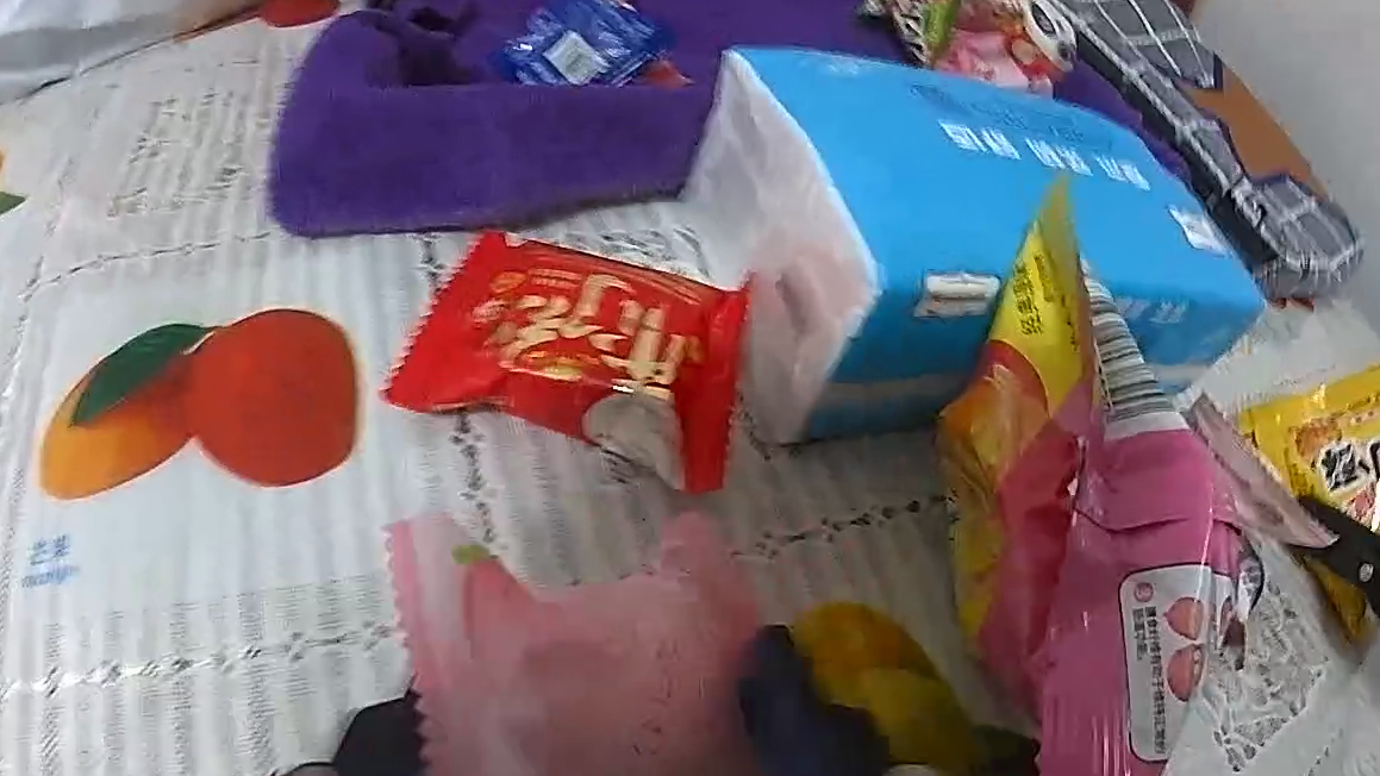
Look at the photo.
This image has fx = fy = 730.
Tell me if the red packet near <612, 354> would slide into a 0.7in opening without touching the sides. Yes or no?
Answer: no
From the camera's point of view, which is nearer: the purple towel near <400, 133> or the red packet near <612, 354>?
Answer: the red packet
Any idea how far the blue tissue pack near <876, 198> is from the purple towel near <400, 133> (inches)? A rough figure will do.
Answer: 5in
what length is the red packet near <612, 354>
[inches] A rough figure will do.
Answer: 3in
